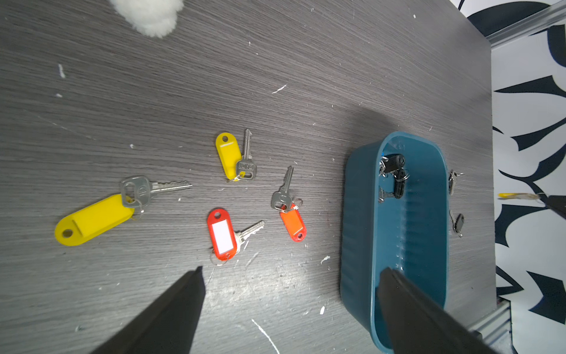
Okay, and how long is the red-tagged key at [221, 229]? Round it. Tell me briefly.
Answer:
I make the red-tagged key at [221, 229] about 5 cm.
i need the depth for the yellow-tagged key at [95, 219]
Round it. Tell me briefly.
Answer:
It's roughly 15 cm from the lens.
